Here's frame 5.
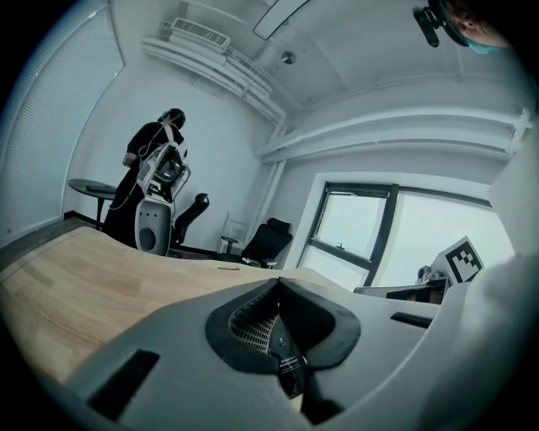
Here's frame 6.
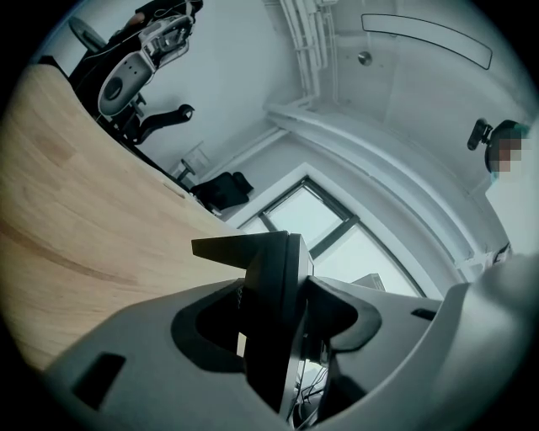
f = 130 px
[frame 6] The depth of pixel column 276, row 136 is 1.78 m.
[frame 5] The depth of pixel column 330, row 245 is 1.52 m.
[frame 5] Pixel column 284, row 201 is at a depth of 2.02 m.
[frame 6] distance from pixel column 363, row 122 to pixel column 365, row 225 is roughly 1.61 m
